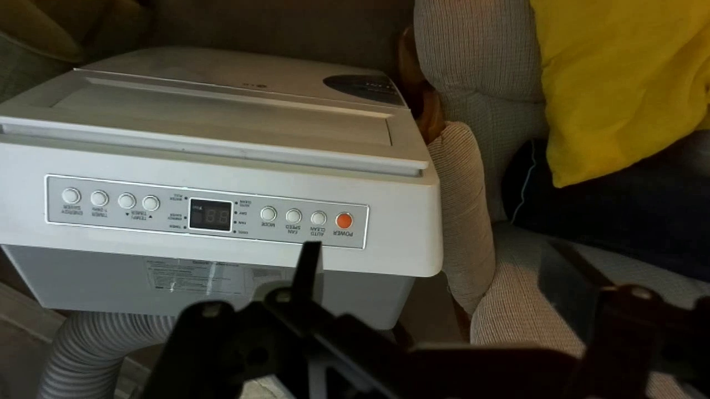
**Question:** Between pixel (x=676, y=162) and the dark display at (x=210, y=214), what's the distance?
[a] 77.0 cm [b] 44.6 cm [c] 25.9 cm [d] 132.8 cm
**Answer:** a

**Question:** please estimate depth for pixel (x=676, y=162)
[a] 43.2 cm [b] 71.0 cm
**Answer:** b

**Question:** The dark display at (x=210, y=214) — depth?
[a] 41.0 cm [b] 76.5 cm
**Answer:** a

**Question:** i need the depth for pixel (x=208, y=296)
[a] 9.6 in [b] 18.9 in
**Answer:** b

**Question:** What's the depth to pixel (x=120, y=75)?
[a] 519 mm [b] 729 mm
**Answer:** a

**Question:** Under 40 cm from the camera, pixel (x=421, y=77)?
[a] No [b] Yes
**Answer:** a

